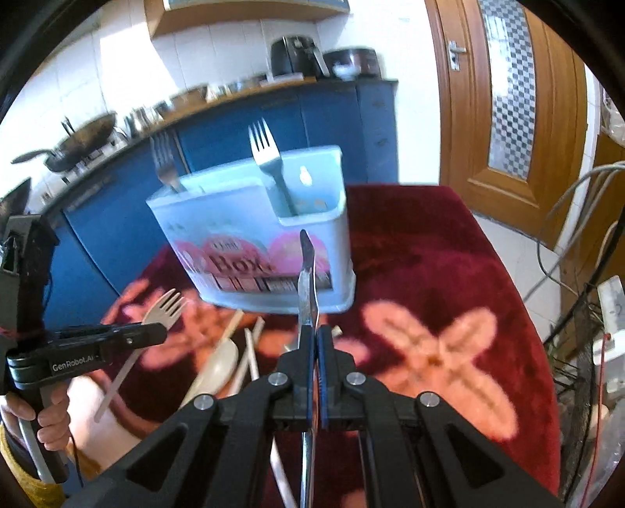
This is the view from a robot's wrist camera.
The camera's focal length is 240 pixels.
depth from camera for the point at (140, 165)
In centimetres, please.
47.3
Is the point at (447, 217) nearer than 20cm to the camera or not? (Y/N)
N
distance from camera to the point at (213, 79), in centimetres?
84.8
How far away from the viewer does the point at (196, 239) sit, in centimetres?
20.6
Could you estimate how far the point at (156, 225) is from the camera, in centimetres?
58.1
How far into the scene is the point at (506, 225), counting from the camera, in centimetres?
109.8
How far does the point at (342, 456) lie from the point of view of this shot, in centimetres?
13.1
